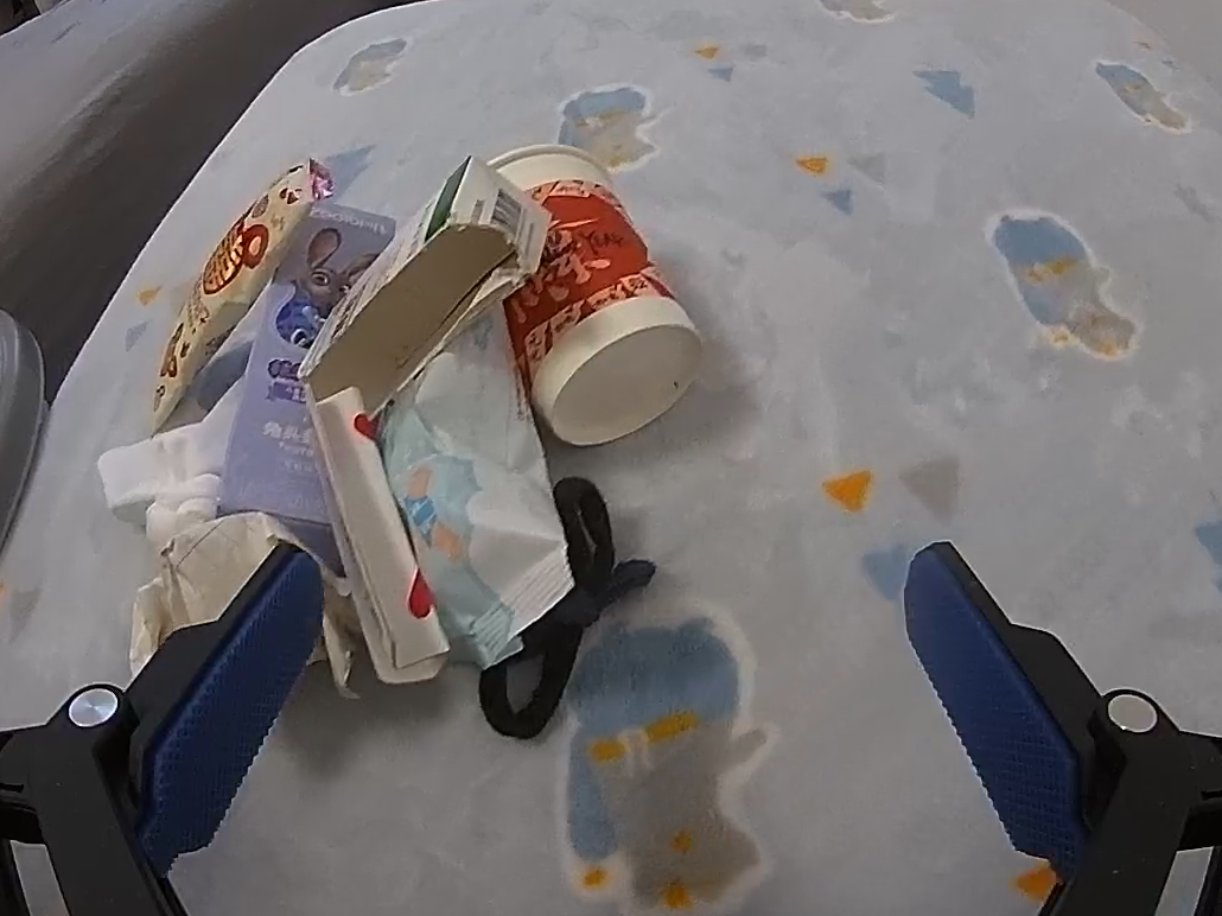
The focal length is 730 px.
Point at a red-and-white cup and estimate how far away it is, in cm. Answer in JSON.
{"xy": [606, 348], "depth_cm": 20.1}
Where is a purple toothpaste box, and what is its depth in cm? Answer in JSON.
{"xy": [269, 471], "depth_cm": 19.4}
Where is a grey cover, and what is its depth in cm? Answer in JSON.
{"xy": [13, 182], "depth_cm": 46.9}
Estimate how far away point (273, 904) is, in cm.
14.6
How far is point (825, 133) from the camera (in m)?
0.344
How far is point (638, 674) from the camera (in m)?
0.188
